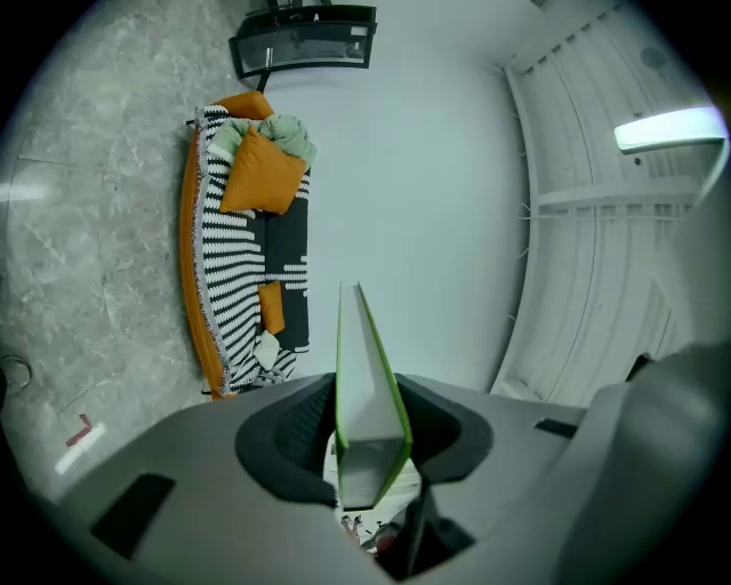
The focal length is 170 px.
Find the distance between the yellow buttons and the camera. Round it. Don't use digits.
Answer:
no yellow buttons in this image
Locate the sofa with one point.
Answer:
(x=233, y=263)
